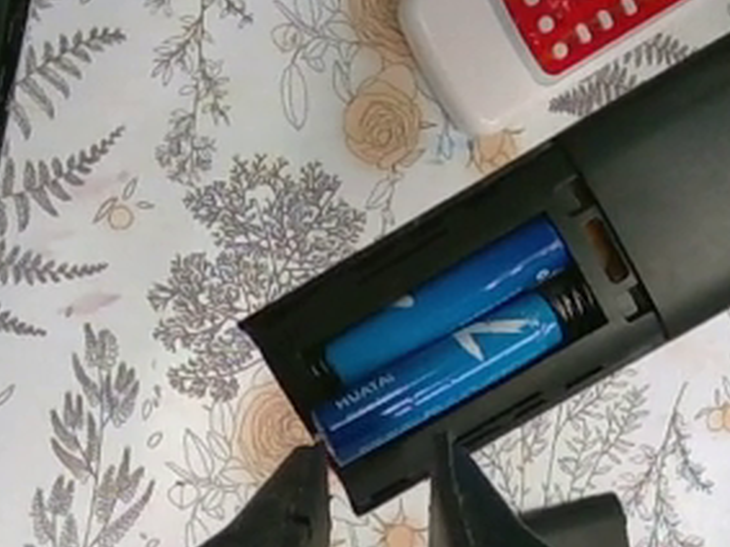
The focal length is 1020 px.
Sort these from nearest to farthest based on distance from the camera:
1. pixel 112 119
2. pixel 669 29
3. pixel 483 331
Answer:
pixel 483 331 < pixel 112 119 < pixel 669 29

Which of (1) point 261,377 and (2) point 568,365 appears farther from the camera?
(1) point 261,377

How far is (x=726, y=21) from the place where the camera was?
0.36 metres

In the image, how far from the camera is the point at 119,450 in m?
0.32

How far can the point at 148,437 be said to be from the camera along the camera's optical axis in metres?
0.33

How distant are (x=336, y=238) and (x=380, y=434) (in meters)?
0.18

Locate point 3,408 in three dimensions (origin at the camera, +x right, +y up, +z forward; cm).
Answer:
(-11.2, -4.2, 31.5)

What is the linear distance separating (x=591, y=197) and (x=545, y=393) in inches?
1.29

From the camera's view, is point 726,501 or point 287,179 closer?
point 287,179

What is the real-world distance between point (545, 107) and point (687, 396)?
118mm

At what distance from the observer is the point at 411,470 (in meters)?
0.17

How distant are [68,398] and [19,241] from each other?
0.05 metres

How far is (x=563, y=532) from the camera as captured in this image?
0.35m

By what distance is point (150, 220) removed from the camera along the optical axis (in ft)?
1.06

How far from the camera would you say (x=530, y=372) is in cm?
16.5

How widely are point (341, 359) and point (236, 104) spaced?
0.18 metres

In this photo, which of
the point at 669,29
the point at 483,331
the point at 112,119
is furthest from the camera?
the point at 669,29

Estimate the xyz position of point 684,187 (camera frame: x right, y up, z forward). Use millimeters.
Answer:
(51, 14, 160)

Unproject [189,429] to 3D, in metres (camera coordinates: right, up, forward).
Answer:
(-0.057, -0.051, 0.328)

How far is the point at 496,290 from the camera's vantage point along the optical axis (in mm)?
162

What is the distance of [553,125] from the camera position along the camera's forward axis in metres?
0.35

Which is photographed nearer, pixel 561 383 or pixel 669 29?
pixel 561 383

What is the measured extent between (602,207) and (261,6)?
0.20 m
